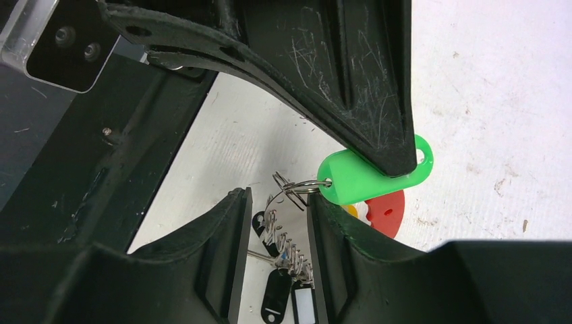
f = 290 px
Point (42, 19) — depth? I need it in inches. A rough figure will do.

4 inches, roughly.

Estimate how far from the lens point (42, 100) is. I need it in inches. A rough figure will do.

Looks like 13 inches.

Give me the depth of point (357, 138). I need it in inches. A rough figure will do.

Roughly 4 inches from the viewpoint.

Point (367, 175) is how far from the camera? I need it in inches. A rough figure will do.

Maybe 5 inches.

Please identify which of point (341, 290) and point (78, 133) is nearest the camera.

I'd say point (341, 290).

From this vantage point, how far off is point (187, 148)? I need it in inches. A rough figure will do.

Roughly 12 inches.

